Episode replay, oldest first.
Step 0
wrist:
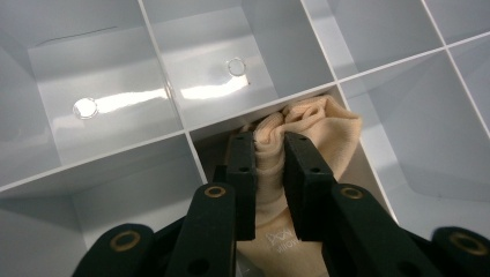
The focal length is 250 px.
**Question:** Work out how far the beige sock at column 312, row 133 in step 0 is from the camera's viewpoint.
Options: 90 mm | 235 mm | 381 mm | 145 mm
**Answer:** 90 mm

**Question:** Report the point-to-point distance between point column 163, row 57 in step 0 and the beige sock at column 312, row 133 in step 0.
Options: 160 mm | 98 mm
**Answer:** 98 mm

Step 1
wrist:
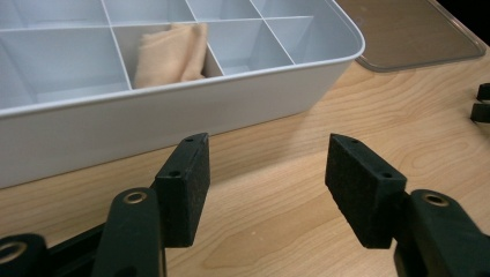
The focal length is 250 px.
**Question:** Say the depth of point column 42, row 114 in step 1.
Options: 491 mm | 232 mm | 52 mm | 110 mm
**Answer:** 110 mm

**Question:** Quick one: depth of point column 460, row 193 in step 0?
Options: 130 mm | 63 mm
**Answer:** 130 mm

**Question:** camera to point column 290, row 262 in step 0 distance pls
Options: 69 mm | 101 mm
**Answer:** 101 mm

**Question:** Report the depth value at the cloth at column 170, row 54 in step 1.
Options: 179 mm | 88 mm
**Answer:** 179 mm

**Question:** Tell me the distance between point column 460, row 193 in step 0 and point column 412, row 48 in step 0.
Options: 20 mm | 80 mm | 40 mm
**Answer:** 80 mm

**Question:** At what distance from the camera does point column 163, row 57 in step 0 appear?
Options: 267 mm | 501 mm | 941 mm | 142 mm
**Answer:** 142 mm

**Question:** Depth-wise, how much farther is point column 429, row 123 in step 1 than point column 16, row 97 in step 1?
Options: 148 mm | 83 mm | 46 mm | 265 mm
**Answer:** 148 mm

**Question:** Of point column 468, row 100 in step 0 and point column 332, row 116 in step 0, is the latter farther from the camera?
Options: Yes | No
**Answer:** No

